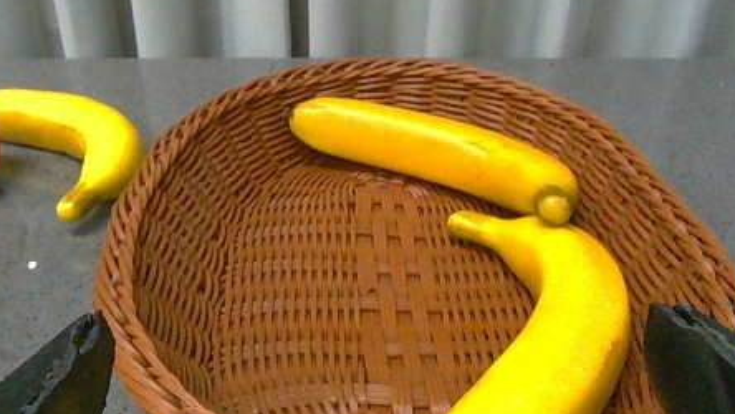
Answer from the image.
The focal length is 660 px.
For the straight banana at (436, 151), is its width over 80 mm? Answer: no
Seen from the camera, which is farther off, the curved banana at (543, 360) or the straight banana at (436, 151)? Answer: The straight banana is the more distant one.
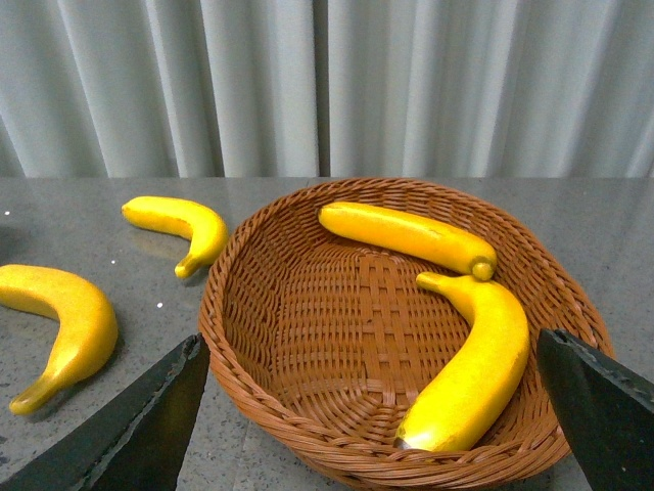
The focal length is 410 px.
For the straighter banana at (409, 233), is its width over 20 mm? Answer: yes
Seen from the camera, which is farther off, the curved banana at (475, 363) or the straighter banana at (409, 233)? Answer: The straighter banana is the more distant one.
